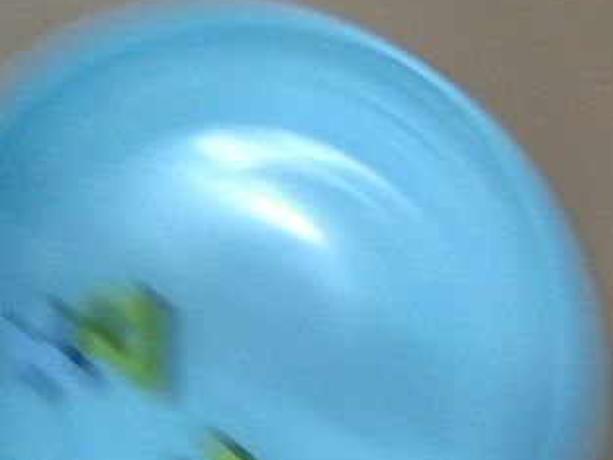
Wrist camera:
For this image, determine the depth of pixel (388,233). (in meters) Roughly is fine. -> It's 0.23 meters away.
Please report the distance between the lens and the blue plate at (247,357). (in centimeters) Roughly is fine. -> About 23 centimeters from the camera.
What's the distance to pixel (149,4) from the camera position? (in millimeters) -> Close to 246 millimeters.
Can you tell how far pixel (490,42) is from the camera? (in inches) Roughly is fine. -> I'd estimate 9 inches.
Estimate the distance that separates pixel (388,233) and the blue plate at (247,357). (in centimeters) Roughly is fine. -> ~6 centimeters
